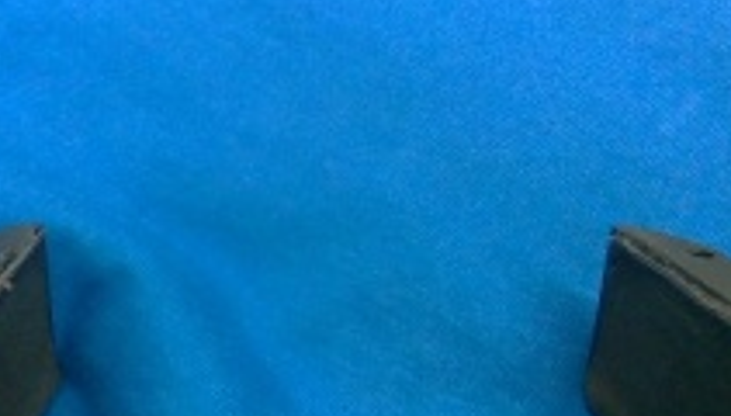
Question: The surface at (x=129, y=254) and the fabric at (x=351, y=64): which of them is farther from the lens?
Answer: The fabric at (x=351, y=64)

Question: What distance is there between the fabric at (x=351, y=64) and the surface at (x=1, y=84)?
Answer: About 5.7 centimeters

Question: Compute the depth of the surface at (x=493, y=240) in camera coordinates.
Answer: About 10.5 centimeters

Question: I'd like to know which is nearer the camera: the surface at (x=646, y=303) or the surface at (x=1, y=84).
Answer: The surface at (x=646, y=303)

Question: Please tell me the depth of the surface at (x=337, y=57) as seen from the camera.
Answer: About 12.4 centimeters

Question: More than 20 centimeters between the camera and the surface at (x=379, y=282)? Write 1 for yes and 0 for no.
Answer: 0

